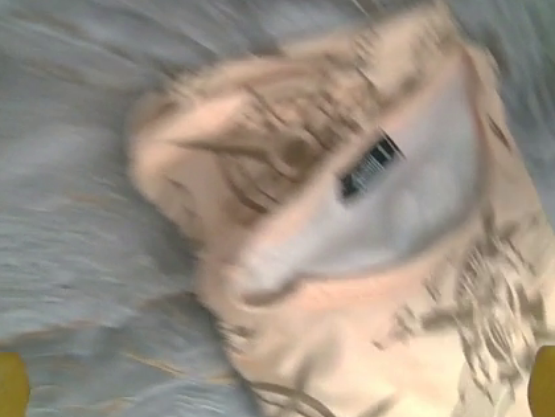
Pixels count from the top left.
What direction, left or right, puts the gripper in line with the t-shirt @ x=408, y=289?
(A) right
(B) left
A
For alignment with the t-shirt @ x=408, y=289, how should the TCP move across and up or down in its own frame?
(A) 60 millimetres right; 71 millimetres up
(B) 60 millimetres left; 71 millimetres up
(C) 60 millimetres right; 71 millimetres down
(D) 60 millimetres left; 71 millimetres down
C
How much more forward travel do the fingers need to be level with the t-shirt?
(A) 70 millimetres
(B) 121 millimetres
B
